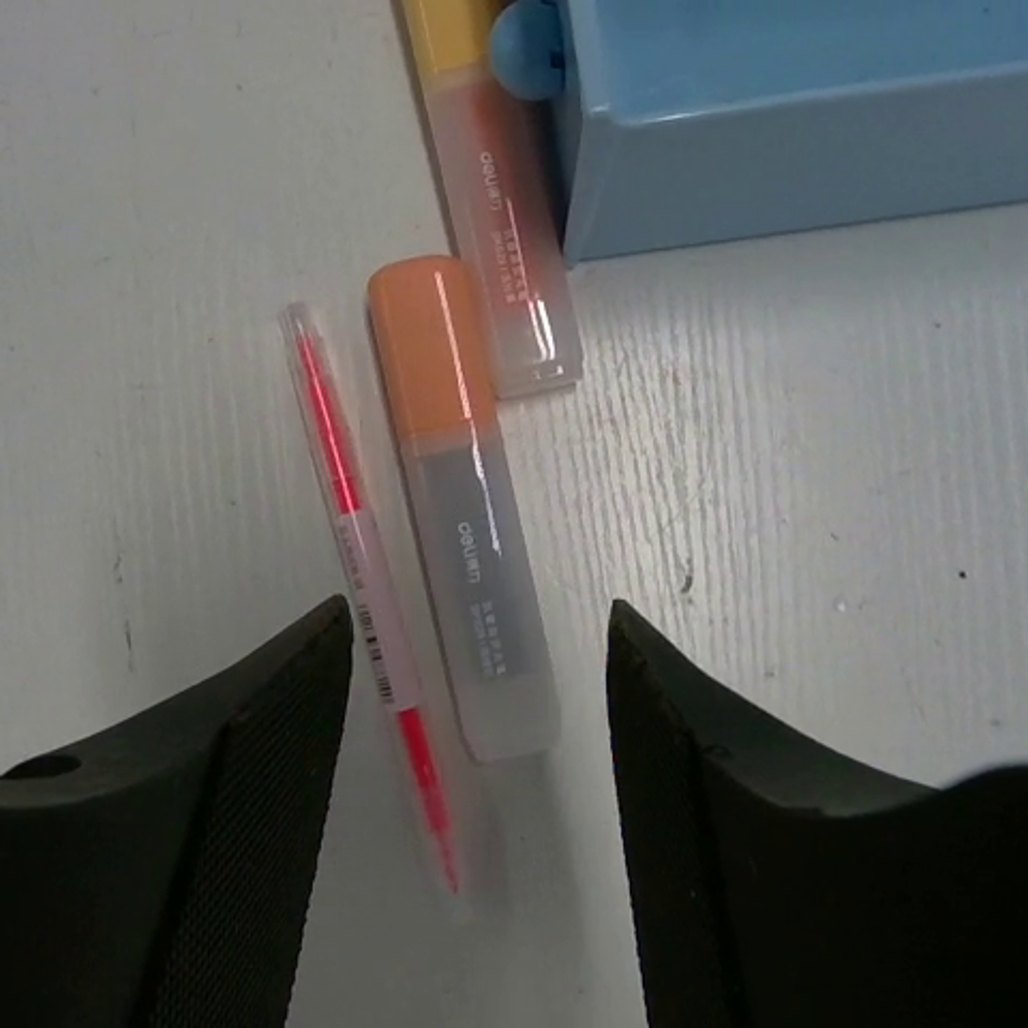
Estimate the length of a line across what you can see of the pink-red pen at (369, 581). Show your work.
Real size ≈ 14.9 cm
Opposite edges: (291, 305), (458, 896)
Apparent size = √((458 − 291)² + (896 − 305)²) = 614 px
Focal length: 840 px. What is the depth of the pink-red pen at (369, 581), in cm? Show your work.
Distance = focal length × real size ÷ apparent size = 840 × 14.9 ÷ 614 = 20.4 cm
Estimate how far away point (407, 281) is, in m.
0.191
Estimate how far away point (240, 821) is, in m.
0.090
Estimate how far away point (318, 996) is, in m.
0.201
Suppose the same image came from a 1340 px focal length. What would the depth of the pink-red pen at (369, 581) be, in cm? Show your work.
Distance = focal length × real size ÷ apparent size = 1340 × 14.9 ÷ 614 = 32.5 cm
